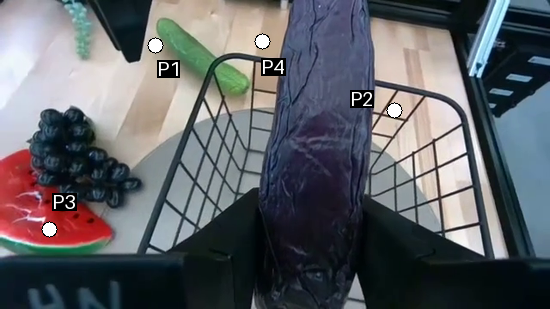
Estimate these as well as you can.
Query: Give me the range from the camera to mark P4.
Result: approx. 44.2cm
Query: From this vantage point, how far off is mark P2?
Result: approx. 40.1cm
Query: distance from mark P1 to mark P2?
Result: approx. 36.6cm
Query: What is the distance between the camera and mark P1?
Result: approx. 41.6cm
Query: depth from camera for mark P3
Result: approx. 25.5cm
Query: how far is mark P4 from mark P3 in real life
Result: approx. 36.6cm
